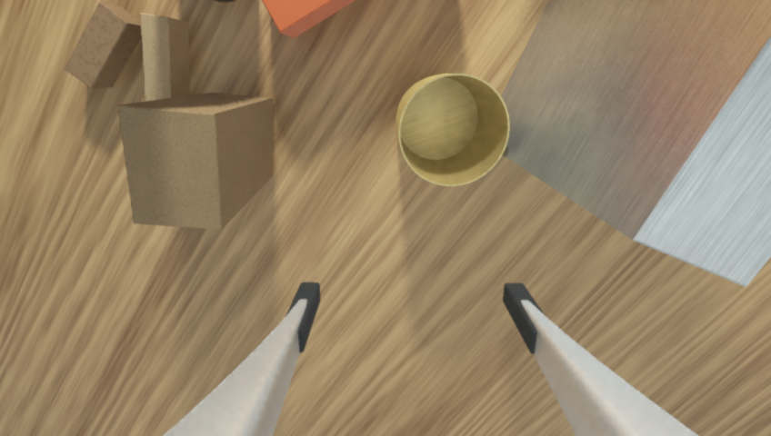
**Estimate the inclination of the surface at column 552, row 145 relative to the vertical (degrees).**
0°

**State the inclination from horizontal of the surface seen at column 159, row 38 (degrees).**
0°

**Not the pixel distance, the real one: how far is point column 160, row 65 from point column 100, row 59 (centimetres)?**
5 cm

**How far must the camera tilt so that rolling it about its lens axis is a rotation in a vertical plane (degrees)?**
70°

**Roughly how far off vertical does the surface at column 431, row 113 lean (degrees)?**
90°

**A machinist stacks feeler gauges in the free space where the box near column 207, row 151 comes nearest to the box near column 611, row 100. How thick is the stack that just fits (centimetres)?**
18 cm

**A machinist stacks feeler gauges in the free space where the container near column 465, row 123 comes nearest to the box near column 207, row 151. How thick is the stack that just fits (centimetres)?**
10 cm

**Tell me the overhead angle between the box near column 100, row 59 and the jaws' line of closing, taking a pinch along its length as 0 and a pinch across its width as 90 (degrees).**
50°

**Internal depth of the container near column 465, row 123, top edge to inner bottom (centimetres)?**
8 cm

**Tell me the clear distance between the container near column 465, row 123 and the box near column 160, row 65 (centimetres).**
17 cm

